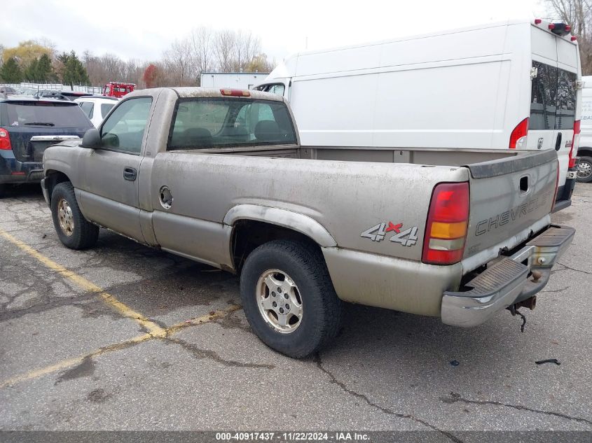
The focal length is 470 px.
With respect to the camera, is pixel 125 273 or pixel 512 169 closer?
pixel 512 169

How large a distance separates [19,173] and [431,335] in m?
7.18

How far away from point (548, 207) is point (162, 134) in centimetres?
317

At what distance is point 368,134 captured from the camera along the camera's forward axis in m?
7.64

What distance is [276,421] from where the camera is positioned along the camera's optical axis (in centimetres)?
254

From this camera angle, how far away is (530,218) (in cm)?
327

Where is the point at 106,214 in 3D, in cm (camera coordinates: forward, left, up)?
(457, 187, 7)

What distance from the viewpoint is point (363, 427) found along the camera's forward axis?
249cm

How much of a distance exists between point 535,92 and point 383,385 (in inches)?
190

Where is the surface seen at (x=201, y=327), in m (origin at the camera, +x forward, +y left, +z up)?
(3.64, 0.74, -0.83)

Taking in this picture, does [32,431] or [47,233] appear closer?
[32,431]

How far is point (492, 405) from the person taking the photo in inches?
106

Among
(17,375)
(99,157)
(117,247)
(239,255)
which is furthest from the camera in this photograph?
(117,247)

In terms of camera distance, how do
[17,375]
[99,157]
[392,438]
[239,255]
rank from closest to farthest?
1. [392,438]
2. [17,375]
3. [239,255]
4. [99,157]

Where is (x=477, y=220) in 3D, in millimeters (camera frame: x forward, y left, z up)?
(2537, -989, 4)

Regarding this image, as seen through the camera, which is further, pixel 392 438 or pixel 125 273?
pixel 125 273

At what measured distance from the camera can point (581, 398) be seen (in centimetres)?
274

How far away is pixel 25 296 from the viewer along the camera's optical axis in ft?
13.8

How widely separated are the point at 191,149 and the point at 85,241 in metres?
2.22

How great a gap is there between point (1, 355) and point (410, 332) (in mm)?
2944

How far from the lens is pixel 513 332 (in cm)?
358

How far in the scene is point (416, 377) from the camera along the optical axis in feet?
9.82

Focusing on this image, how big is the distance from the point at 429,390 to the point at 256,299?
4.23 feet
